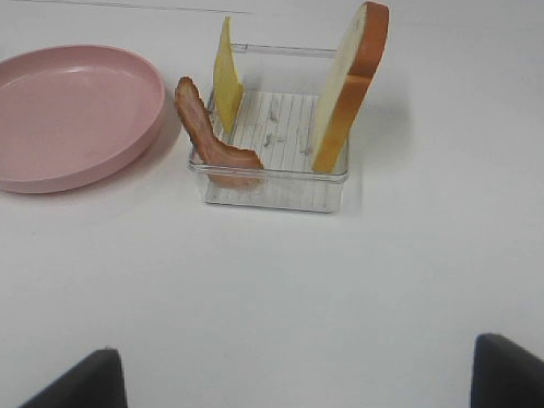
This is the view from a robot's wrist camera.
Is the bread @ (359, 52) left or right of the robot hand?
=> Right.
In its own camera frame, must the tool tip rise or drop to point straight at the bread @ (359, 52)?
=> Up.
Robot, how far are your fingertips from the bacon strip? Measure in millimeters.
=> Approximately 361 mm.
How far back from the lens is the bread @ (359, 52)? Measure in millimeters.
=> Approximately 419 mm.
